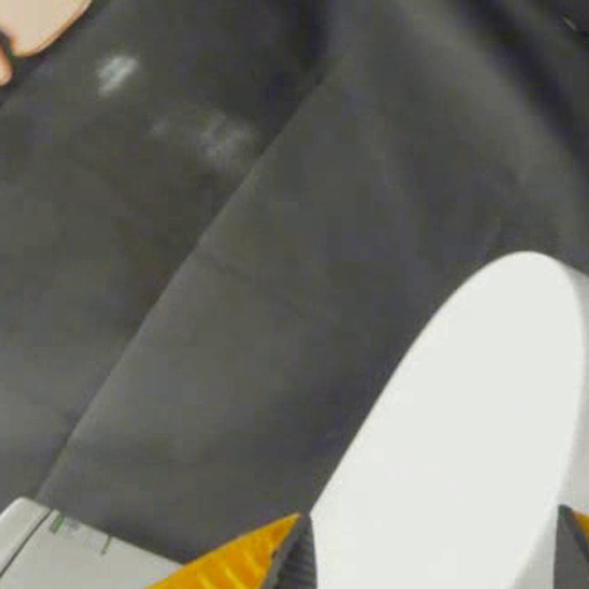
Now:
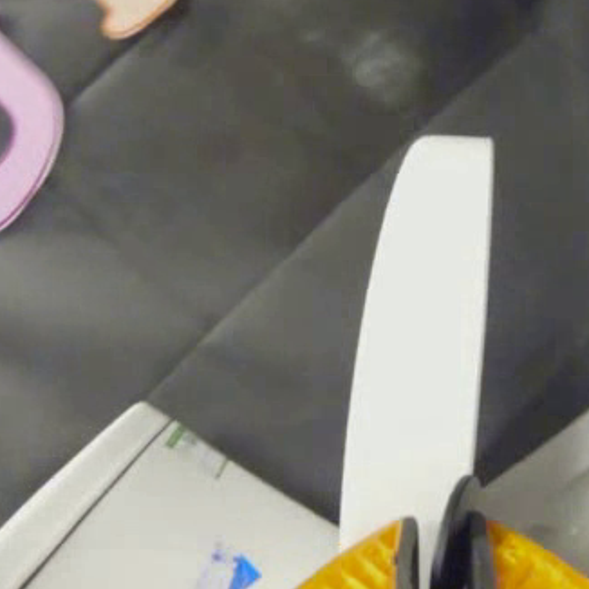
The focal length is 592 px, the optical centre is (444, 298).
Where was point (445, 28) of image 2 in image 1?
[235, 97]
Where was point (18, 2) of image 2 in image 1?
out of view
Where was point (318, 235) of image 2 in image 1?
[153, 318]
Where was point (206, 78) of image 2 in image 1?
[21, 187]
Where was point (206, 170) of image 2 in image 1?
[38, 275]
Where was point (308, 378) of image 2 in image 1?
[178, 456]
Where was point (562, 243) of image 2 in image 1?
[386, 279]
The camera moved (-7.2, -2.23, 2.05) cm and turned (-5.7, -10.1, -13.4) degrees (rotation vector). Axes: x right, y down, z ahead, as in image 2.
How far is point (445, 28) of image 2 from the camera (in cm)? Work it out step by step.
In image 1: (235, 97)
Lens distortion: too large to triangulate
Estimated depth ≈ 65.6 cm
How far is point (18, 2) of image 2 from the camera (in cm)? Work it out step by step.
In image 1: out of view, so can't triangulate
Estimated depth ≈ 49.7 cm
